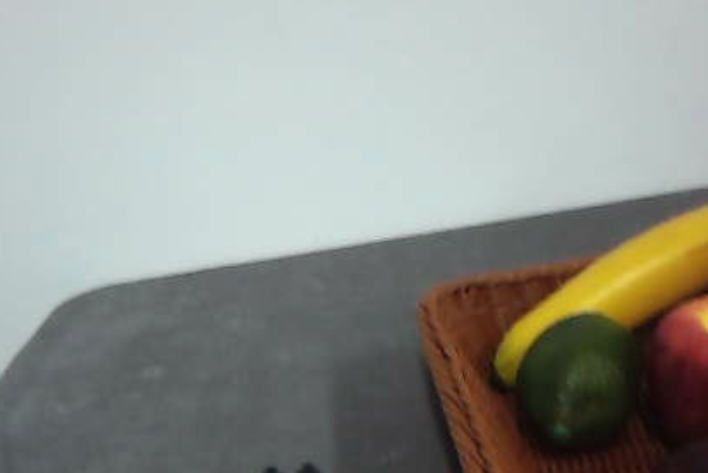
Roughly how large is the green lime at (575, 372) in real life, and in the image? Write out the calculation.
Actual size ≈ 6.4 cm
Edges: (575, 317), (575, 448)
Apparent size = 448 - 317 = 131 px
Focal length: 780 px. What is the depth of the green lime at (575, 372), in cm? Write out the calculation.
Depth = focal length × actual size / apparent size = 780 × 6.4 / 131 = 38.1 cm
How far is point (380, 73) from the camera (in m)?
0.673
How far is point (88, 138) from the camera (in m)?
0.704
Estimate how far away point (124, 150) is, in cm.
70.7
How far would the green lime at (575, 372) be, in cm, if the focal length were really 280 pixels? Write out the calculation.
Depth = focal length × actual size / apparent size = 280 × 6.4 / 131 = 13.7 cm
